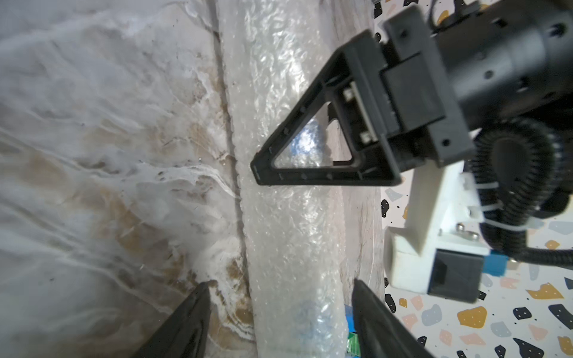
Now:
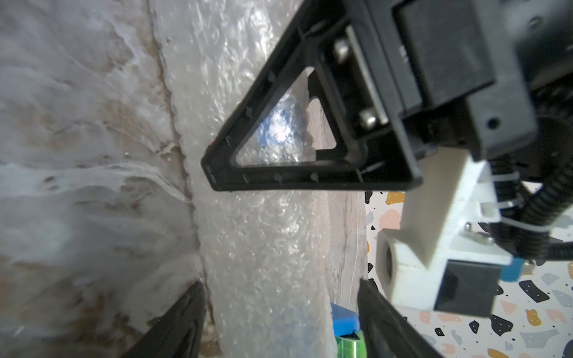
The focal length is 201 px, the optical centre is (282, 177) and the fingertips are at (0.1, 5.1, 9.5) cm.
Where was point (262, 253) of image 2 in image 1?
[290, 232]
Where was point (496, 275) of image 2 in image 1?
[479, 265]
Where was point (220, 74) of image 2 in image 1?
[267, 106]
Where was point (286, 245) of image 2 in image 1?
[308, 227]
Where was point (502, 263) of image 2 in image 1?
[483, 254]
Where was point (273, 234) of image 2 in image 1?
[298, 218]
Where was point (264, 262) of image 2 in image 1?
[291, 240]
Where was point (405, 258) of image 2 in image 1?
[402, 247]
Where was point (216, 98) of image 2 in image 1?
[263, 121]
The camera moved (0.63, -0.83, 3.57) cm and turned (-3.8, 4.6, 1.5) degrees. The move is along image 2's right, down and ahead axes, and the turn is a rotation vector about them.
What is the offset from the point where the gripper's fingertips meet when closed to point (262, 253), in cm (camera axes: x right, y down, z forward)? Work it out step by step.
In image 1: (290, 232)
Lens distortion: small
Without the rotation = (290, 232) rotated by (3.8, -4.6, -1.5) degrees = (275, 218)
Shift in y = 218 − 253 = -35 px
Pixels from centre = 218 − 177 = 41 px
Depth = (focal length × move down − pixels from centre × move ahead) / shift = (201 × (-0.83) − 41 × 3.57) / (-35) = (-166.83 − 146.37) / (-35) = -313.2 / (-35) = 8.9 cm
Right of the camera ≈ -0.9 cm
Down from the camera ≈ 3.2 cm
Offset = (right, down, depth) − fingertips = (-0.9, 3.2, 8.9) − (0.1, 5.1, 9.5) = (-1.0, -1.9, -0.6) cm
If I closed now, would that point be between the fingertips? no
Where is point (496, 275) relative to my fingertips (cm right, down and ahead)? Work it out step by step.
In image 1: (479, 265)
Lens distortion: small
Without the rotation = (479, 265) rotated by (3.8, -4.6, -1.5) degrees = (447, 240)
Shift in x = 447 − 496 = -49 px
Pixels from centre = 447 − 282 = 165 px
Depth = (focal length × move right − pixels from centre × move ahead) / shift = (201 × 0.63 − 165 × 3.57) / (-49) = (126.63 − 589.05) / (-49) = -462.42 / (-49) = 9.4 cm
Right of the camera ≈ 10.1 cm
Down from the camera ≈ 4.3 cm
Offset = (right, down, depth) − fingertips = (10.1, 4.3, 9.4) − (0.1, 5.1, 9.5) = (10.0, -0.8, -0.1) cm
If I closed now, would that point be between the fingertips? no
